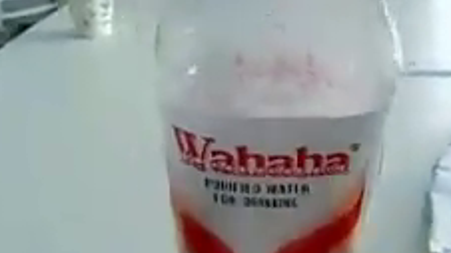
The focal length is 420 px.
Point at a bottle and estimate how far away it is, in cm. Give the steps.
Position in the image: (278, 58)
Opposite edges: (158, 62), (387, 110)
Apparent span = sqrt((387 - 158)^2 + (110 - 62)^2) = 234 px
Real span ≈ 4.8 cm
Distance from the camera = focal length * real span / apparent span = 420 * 4.8 / 234 = 8.6 cm
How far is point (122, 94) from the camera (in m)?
0.37
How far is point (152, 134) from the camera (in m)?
0.30
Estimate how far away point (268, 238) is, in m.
0.09
